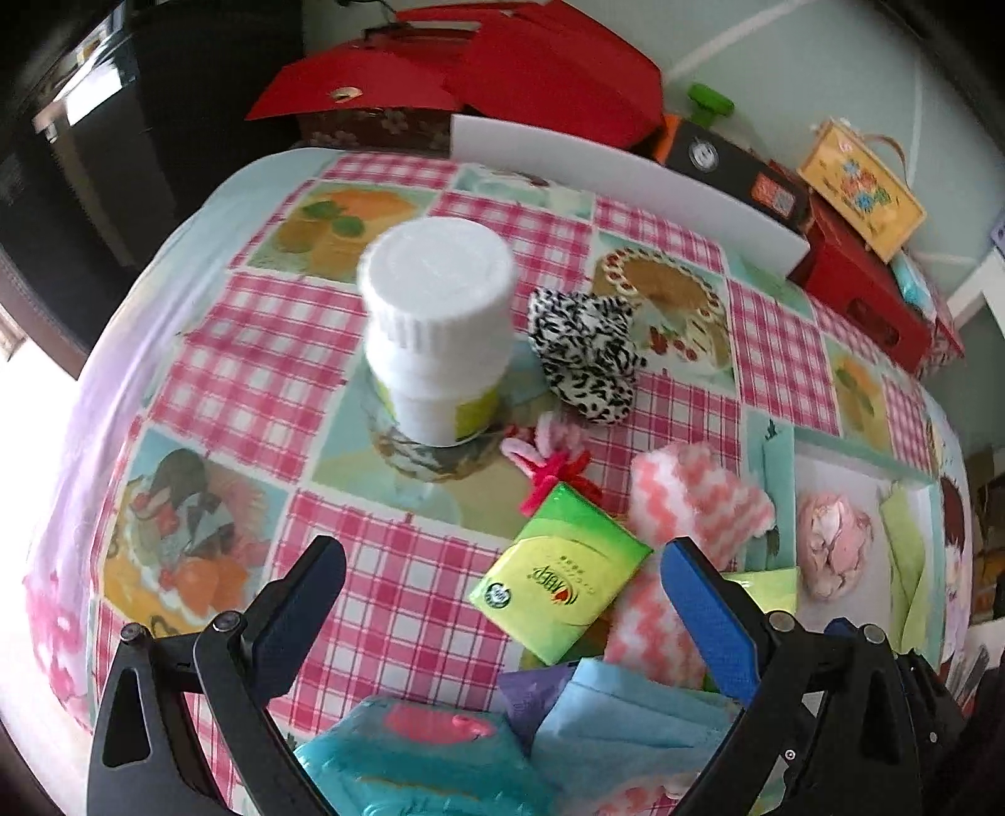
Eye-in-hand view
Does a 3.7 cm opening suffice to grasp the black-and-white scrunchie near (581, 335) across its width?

No.

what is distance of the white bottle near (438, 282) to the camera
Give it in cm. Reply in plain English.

Looks like 10.7 cm.

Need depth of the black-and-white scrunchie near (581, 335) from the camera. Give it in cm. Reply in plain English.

Looks like 18.7 cm.

